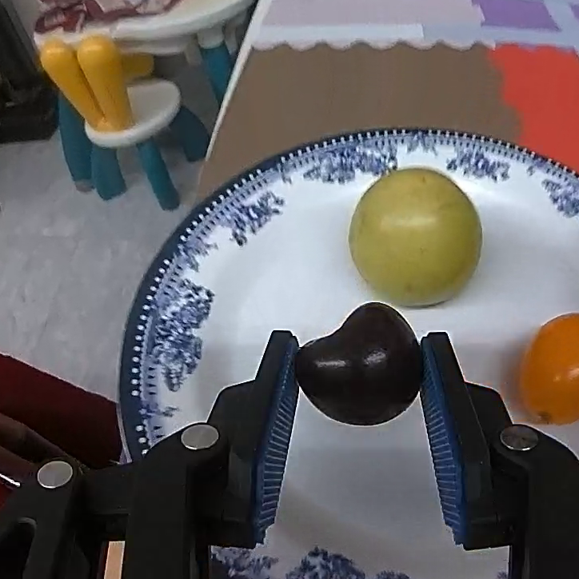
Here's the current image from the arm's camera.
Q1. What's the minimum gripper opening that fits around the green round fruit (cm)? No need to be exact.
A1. about 5 cm

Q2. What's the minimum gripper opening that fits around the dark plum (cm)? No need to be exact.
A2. about 3 cm

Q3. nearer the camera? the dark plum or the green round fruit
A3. the dark plum

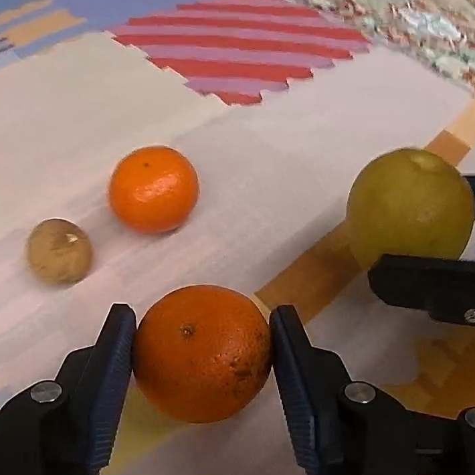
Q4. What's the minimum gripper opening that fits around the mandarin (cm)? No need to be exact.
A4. about 4 cm

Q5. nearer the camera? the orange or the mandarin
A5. the orange

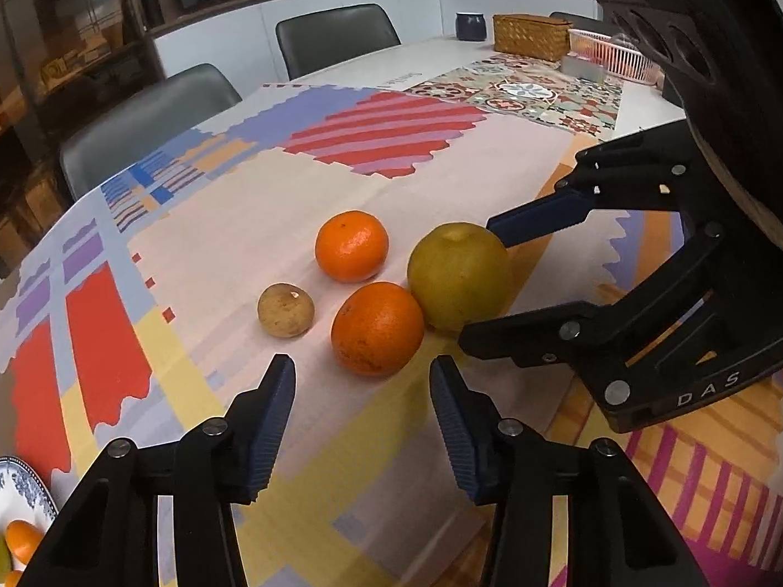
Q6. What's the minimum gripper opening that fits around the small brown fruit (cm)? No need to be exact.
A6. about 3 cm

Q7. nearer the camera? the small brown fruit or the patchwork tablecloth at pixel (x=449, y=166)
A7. the small brown fruit

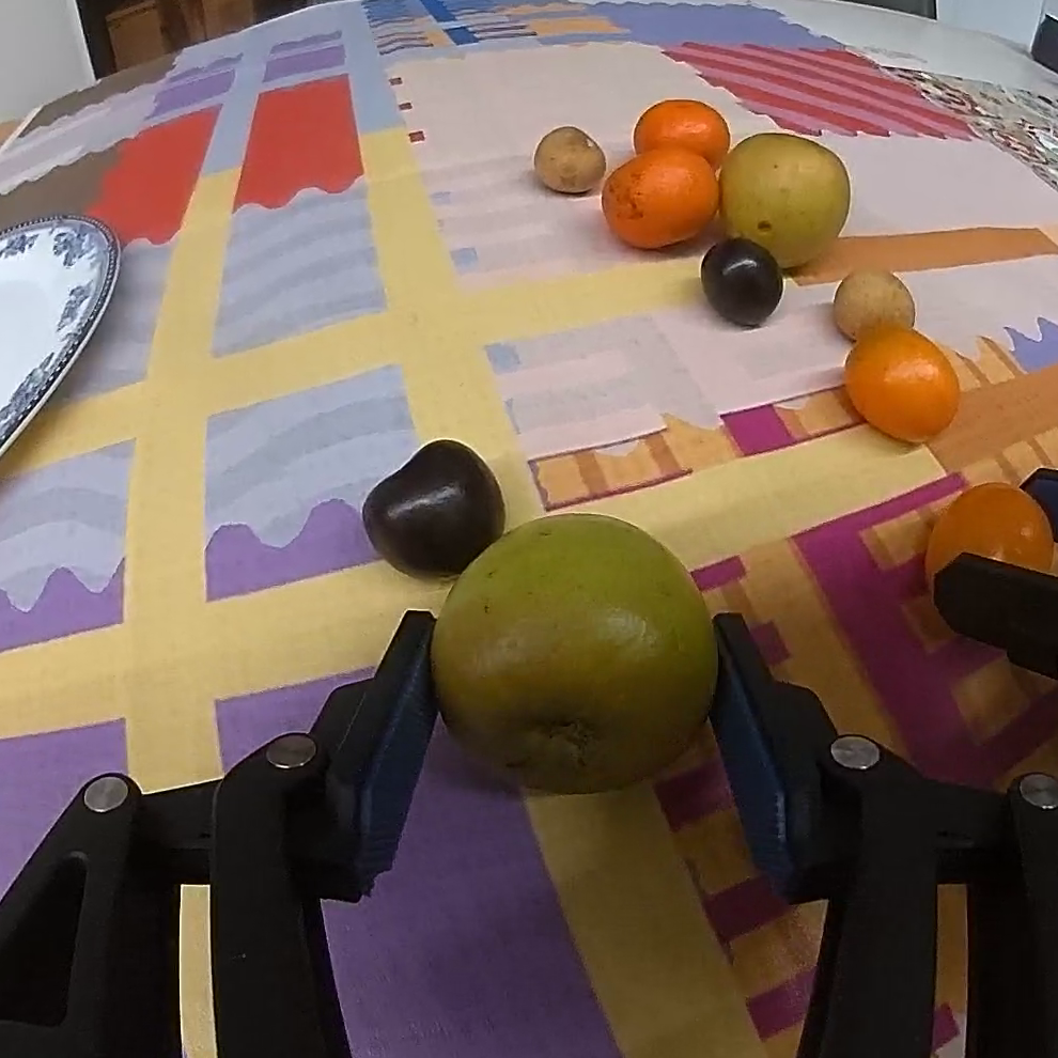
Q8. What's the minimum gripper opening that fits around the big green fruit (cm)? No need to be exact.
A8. about 4 cm

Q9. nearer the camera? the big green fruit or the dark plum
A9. the big green fruit

